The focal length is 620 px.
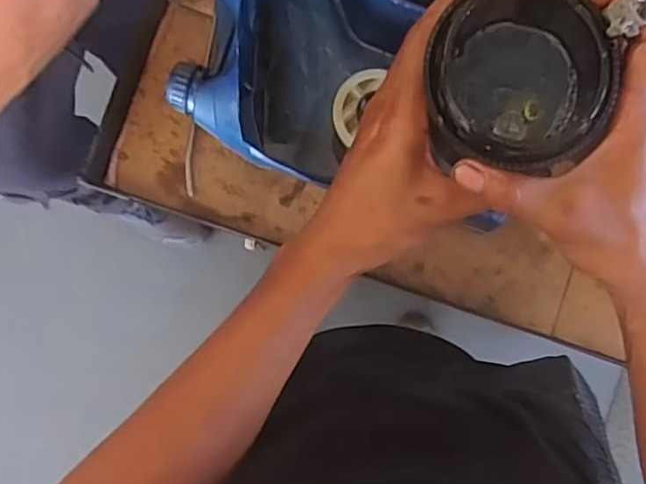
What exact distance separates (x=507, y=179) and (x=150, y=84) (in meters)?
0.449

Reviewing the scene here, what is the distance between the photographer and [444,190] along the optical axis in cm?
35.9

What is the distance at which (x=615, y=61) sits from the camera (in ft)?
1.031

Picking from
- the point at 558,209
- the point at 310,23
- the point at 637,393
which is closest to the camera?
the point at 558,209

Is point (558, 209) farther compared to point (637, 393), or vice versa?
point (637, 393)

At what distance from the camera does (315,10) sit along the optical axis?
2.325 ft

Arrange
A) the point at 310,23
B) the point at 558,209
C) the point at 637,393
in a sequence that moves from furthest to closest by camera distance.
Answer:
the point at 310,23
the point at 637,393
the point at 558,209

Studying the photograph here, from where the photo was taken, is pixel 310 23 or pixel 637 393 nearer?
pixel 637 393

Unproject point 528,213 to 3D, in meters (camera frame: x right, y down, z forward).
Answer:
(0.113, -0.015, 0.327)

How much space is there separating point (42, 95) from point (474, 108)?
545 millimetres

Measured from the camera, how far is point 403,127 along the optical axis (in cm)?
35.2

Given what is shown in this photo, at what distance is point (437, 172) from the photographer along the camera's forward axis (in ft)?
1.179

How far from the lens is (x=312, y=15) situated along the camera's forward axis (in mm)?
713

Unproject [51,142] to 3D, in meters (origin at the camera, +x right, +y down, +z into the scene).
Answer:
(-0.310, -0.113, 0.791)

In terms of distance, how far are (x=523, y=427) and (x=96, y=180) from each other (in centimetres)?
45.3

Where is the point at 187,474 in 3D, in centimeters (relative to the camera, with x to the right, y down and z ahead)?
(-7.3, 13.2, 35.3)

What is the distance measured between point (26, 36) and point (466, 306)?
0.476m

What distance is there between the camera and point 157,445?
1.145 ft

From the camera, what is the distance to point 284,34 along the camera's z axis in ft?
2.377

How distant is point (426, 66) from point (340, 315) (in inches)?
45.18

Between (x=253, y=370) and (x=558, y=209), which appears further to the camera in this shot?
(x=253, y=370)

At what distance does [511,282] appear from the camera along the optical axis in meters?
0.629

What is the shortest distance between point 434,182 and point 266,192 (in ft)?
1.035
